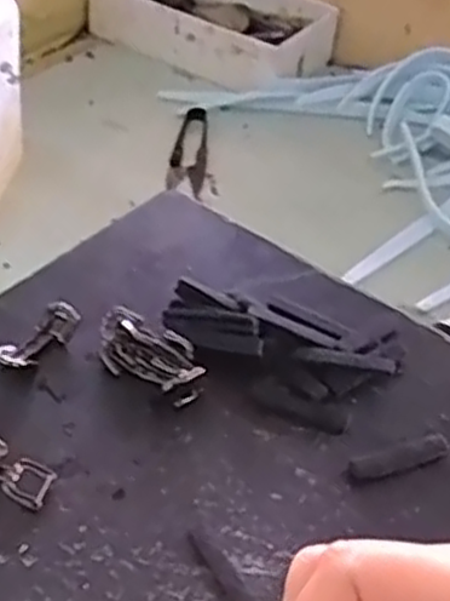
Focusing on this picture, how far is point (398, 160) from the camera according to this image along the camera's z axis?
61.9 centimetres

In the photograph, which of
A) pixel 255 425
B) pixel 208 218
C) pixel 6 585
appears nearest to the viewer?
pixel 6 585

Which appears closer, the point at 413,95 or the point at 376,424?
the point at 376,424

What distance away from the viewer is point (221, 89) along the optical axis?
0.674 m

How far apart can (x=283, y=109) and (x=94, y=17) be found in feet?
0.642

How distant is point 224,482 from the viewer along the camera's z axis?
0.365 meters

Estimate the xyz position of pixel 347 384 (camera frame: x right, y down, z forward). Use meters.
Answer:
(0.059, 0.041, 0.408)

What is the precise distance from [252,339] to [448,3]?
0.374 metres

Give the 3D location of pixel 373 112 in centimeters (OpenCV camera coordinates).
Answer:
(11.3, -14.4, 67.4)

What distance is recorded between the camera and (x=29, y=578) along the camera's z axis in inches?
12.61

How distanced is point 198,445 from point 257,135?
332mm

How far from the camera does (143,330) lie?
41.7 cm

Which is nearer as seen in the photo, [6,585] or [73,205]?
[6,585]

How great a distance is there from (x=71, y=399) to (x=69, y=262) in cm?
9.7

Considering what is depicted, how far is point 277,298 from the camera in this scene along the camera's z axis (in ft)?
1.492

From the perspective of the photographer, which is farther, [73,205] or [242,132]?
[242,132]

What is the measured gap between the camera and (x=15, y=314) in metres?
0.426

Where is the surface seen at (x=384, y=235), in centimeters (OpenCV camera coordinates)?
(10.8, -4.3, 59.3)

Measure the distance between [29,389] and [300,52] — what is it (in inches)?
15.48

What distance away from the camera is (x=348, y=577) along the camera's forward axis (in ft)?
0.636

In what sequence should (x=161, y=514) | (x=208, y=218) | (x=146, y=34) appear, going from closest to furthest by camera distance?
1. (x=161, y=514)
2. (x=208, y=218)
3. (x=146, y=34)

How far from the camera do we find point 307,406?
0.399 metres

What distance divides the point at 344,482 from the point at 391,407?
5.3cm
